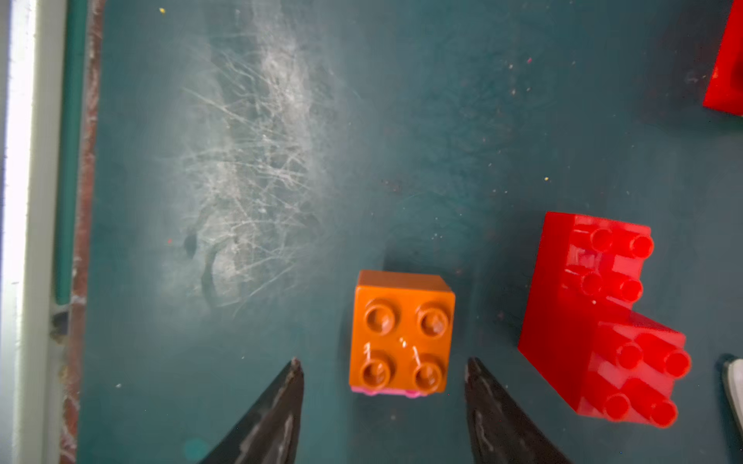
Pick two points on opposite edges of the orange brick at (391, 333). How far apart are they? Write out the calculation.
Physical size ~ 3.1 cm
Endpoints: (352, 331), (450, 338)
Size in pixels = sqrt((450 - 352)**2 + (338 - 331)**2) = 98 px
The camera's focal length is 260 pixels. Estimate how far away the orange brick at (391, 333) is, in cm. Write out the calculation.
Distance from the camera = focal length * physical size / size in pixels = 260 * 3.1 / 98 = 8.2 cm
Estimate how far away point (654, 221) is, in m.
0.124
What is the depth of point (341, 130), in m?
0.115
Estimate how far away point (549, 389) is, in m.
0.129
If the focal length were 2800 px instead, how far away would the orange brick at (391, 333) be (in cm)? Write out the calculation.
Distance from the camera = focal length * physical size / size in pixels = 2800 * 3.1 / 98 = 88.6 cm
